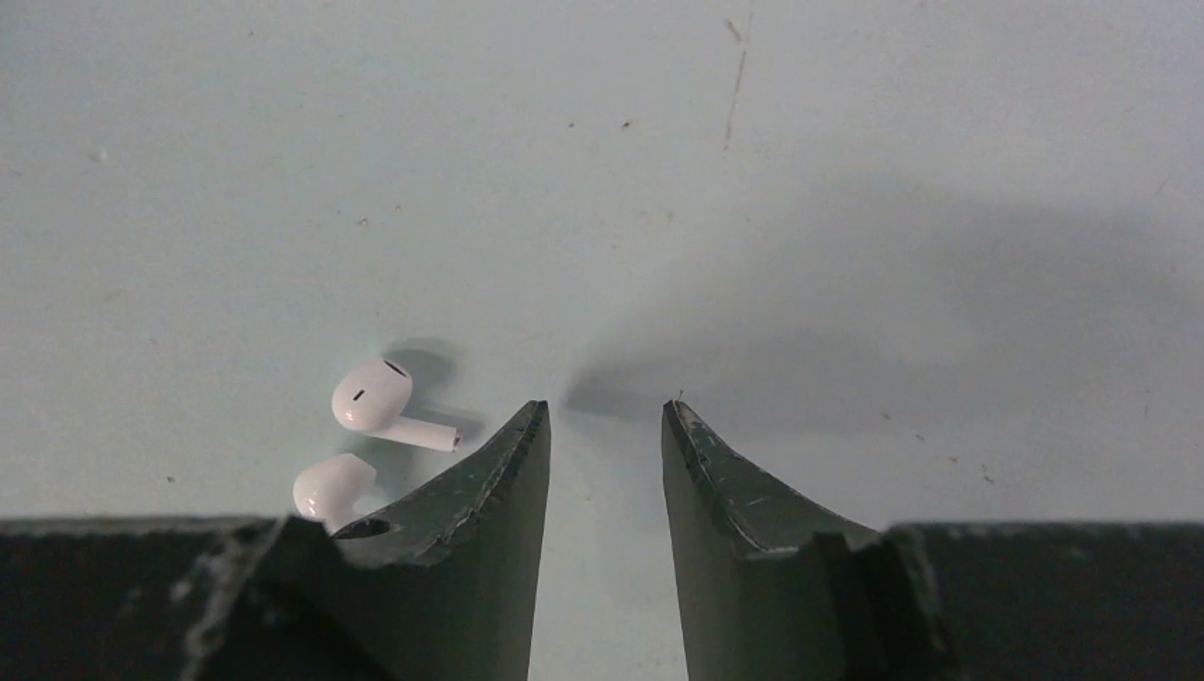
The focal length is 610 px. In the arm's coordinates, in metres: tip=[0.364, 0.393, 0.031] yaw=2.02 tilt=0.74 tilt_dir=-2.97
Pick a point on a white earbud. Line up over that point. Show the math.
White earbud: at (374, 390)
Spot straight below the gripper: (594, 401)
Gap right in the picture ≈ -0.053 m
Gap up in the picture ≈ 0.007 m
Picture right, in the arm's axes = (cos(yaw), sin(yaw)) = (cos(2.02), sin(2.02)) = (-0.434, 0.901)
Picture up, in the arm's axes = (-sin(yaw), cos(yaw)) = (-0.901, -0.434)
Move = gap right × picture right + gap up × picture up = -0.053 × (-0.434, 0.901) + 0.007 × (-0.901, -0.434) = (0.017, -0.051) m
New position = tip + move = (0.364, 0.393) + (0.017, -0.051) = (0.381, 0.342) m
Distance to move = √(0.017² + (-0.051)²) = 0.054 m
Lined up to begin with (within 0.02 m)? 0.054 ≥ 0.02, so no
